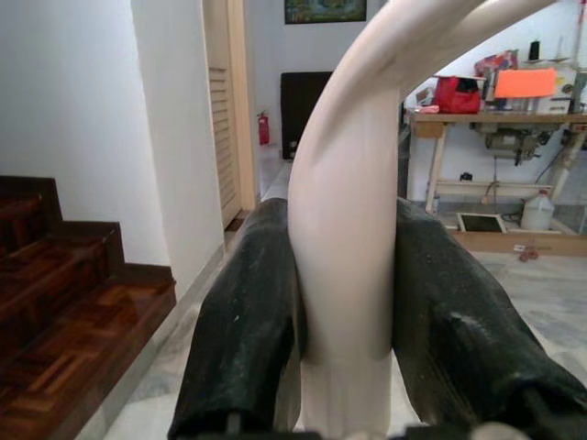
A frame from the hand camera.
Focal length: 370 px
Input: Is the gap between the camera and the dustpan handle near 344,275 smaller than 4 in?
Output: yep
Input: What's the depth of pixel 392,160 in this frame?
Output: 2.6 in
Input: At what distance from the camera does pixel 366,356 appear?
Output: 2.9 in
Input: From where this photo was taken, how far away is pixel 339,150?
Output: 2.4 in
